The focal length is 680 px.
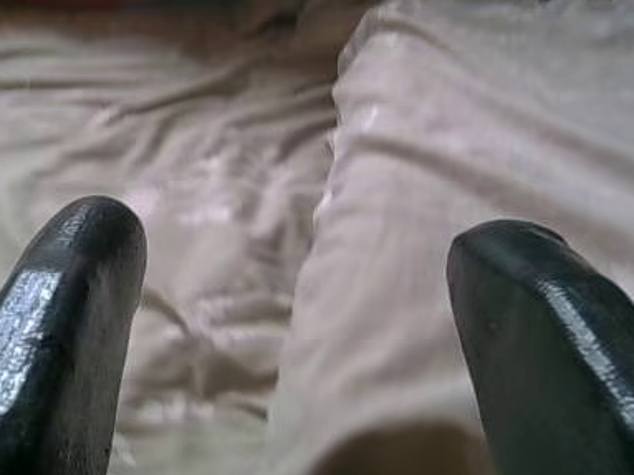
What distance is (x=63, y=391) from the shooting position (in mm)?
62

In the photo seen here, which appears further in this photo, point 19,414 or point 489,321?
point 489,321

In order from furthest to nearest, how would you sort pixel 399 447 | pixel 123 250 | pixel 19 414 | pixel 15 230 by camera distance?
pixel 15 230
pixel 399 447
pixel 123 250
pixel 19 414

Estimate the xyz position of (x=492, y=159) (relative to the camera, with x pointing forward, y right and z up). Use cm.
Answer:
(44.5, 11.3, 5.1)

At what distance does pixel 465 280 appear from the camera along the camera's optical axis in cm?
10.5

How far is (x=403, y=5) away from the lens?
2.176 ft

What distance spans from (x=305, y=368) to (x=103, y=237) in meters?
0.247

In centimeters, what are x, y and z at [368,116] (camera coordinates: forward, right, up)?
(51.8, 3.8, 9.4)

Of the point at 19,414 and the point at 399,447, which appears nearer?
the point at 19,414

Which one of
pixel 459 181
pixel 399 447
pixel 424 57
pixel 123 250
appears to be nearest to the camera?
pixel 123 250

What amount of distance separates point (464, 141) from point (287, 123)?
0.818 feet

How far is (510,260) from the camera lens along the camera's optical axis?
0.297 feet

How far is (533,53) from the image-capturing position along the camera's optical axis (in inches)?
22.78

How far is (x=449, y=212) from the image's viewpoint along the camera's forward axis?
1.312ft

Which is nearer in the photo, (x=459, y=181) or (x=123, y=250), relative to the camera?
(x=123, y=250)

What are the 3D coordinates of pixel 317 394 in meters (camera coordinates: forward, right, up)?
(0.298, -0.001, -0.069)

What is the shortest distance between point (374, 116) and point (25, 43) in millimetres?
483

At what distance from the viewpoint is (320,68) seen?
76.4cm

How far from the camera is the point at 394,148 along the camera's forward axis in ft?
1.511

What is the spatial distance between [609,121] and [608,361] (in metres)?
0.464

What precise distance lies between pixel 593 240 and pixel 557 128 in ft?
0.431

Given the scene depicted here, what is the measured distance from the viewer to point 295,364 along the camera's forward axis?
1.111ft

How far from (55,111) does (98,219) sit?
2.044 feet
